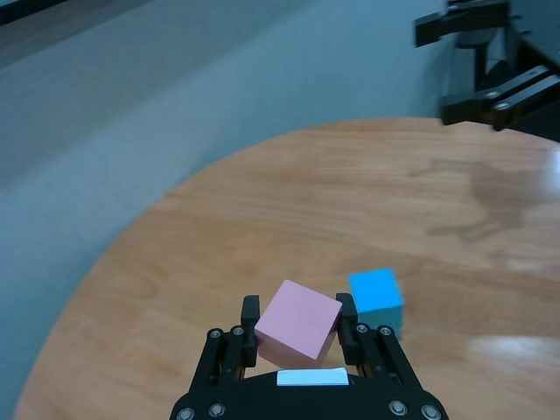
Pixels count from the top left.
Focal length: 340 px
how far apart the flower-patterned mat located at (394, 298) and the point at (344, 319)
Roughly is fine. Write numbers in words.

Can't see any flower-patterned mat.

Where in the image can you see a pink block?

(297, 323)

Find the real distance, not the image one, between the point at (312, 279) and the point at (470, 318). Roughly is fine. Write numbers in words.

One hundred thirty millimetres.

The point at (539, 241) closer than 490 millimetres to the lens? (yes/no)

Yes.

